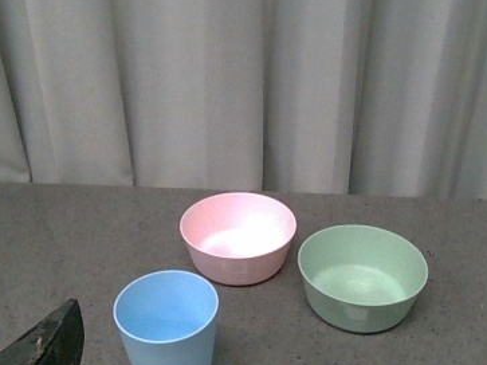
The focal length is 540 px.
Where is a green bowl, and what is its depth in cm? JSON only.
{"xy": [364, 274], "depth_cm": 54.5}
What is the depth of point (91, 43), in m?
0.607
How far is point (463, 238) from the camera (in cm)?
61.5
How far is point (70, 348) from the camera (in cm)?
9.3
